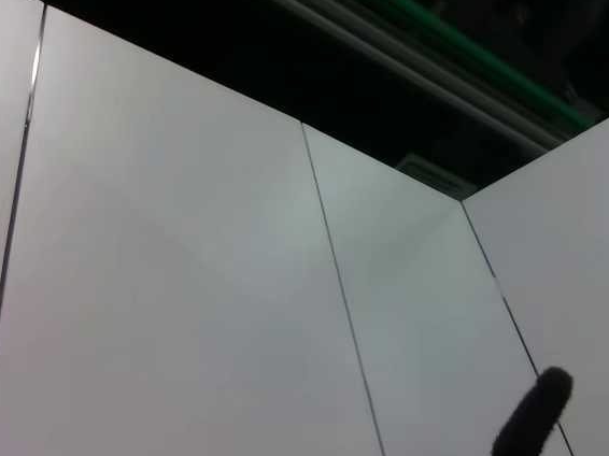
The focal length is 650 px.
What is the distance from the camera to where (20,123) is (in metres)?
0.622

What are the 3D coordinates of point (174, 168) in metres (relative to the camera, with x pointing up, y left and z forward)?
(0.066, 0.142, 0.717)

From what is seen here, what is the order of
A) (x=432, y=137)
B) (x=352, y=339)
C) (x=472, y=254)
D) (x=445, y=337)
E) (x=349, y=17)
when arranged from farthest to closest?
(x=432, y=137) > (x=349, y=17) > (x=472, y=254) > (x=445, y=337) > (x=352, y=339)

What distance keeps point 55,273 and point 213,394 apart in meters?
0.169

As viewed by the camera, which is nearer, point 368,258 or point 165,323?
point 165,323

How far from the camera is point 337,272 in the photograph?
0.789m

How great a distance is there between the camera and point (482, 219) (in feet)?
3.598

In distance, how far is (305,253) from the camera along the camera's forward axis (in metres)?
0.771

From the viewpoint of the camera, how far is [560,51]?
1870mm

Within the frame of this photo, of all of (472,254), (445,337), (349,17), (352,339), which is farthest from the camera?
(349,17)

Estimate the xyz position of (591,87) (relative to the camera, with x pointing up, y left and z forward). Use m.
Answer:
(0.422, -0.859, 1.992)

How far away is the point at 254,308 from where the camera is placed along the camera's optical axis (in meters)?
0.667

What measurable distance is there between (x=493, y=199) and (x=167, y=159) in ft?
1.973

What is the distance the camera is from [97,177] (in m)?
0.640

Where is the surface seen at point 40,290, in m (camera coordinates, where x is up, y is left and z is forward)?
(-0.051, 0.213, 0.531)

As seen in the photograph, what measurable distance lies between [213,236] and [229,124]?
20.0cm

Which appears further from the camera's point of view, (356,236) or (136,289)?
(356,236)

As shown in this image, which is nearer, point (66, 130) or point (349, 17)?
point (66, 130)

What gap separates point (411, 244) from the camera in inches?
36.88

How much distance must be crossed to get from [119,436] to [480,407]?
18.77 inches

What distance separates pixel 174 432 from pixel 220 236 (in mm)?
230

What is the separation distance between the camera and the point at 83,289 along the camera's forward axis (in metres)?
0.556

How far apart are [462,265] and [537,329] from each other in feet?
0.455
